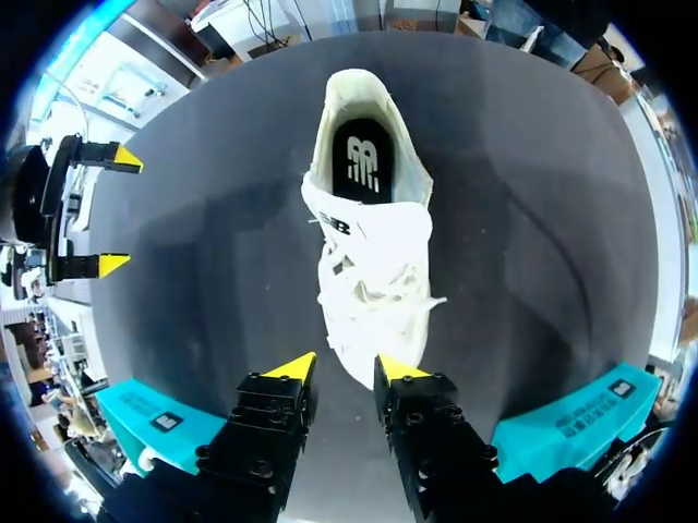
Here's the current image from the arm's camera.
Report the depth value at pixel (312,242). Give it in cm. Answer in a sentence. Answer: I'd estimate 25.8cm.
How far is pixel (525,247) from pixel (285,311), in cm? Tell me briefly. Answer: Straight line: 30.1cm.
Report the depth value at pixel (209,235). Give it in cm. Answer in a sentence. Answer: I'd say 28.2cm.
